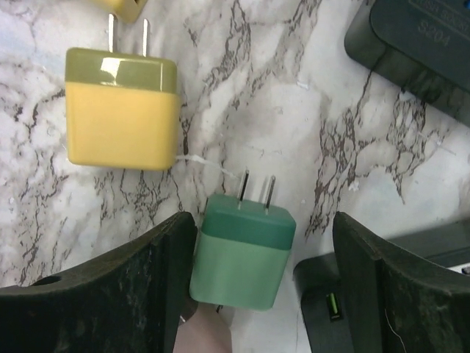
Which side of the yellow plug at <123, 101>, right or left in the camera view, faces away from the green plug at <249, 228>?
Left.
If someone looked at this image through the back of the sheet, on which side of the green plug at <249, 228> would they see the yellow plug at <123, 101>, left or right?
Right.
